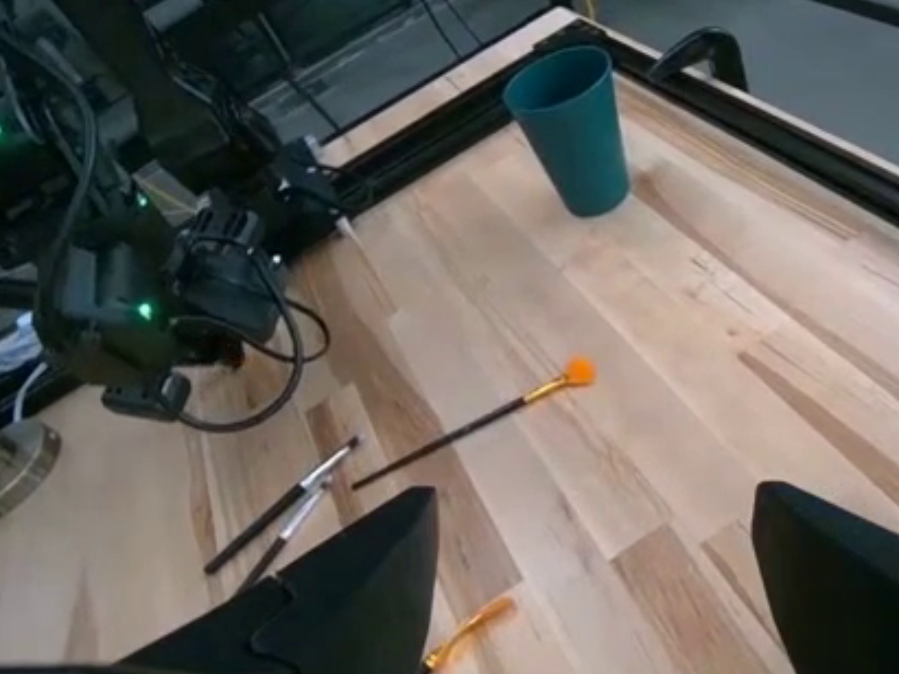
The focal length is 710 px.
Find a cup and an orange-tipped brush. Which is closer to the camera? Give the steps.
Cup: pixel (539, 95), depth ≈ 54.5 cm
Orange-tipped brush: pixel (578, 375), depth ≈ 46.9 cm
Compare the depths: 46.9 < 54.5
Closer: orange-tipped brush
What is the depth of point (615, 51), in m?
0.705
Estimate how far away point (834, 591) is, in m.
0.082
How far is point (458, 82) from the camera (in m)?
0.802
